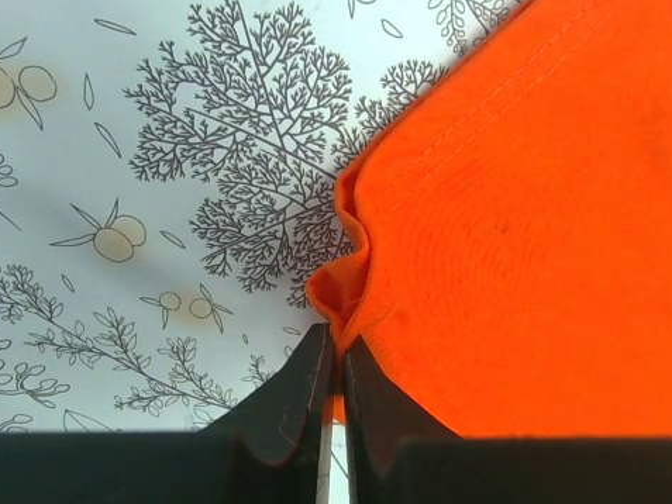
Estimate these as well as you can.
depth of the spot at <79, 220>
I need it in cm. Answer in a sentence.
It's 14.8 cm away.
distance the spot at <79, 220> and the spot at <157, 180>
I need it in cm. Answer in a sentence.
That's roughly 2.4 cm.
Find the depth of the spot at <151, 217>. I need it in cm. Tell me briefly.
Somewhere near 15.0 cm.
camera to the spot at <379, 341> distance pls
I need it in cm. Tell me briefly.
17.3 cm or so.
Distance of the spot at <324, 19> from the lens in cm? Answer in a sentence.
It's 13.6 cm away.
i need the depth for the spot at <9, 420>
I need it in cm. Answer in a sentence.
Its depth is about 17.0 cm.
